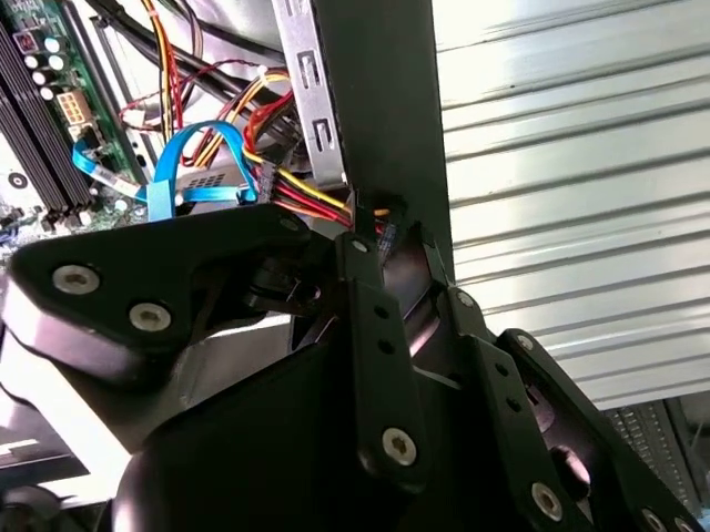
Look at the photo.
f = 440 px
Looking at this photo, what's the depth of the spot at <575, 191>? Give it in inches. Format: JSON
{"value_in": 14.4}
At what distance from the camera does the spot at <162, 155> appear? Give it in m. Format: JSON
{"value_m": 0.151}
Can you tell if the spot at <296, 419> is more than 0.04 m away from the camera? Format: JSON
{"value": true}
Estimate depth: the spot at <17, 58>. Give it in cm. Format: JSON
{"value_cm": 26.6}
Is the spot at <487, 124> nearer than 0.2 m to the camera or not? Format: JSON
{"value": false}
